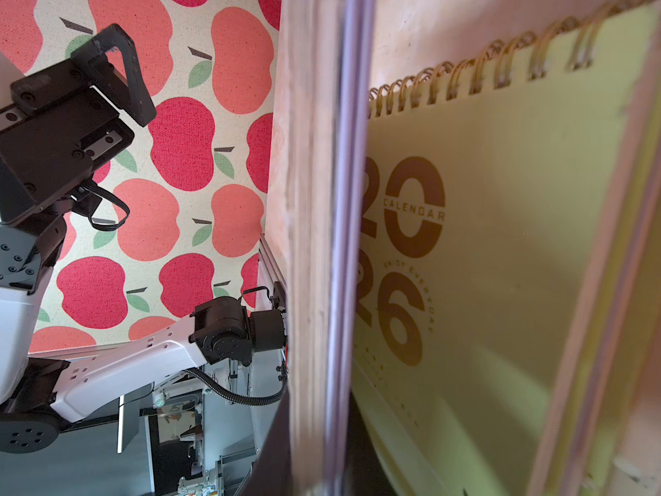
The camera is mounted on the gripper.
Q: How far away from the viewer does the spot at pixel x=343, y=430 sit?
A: 0.064 metres.
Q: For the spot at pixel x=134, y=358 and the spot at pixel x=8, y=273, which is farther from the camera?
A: The spot at pixel x=134, y=358.
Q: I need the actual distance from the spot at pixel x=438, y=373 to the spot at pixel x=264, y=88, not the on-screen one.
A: 0.660 metres.
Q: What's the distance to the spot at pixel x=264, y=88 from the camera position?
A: 0.611 metres.
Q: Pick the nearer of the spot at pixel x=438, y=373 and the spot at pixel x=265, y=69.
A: The spot at pixel x=438, y=373.
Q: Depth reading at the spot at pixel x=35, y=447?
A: 0.352 metres.
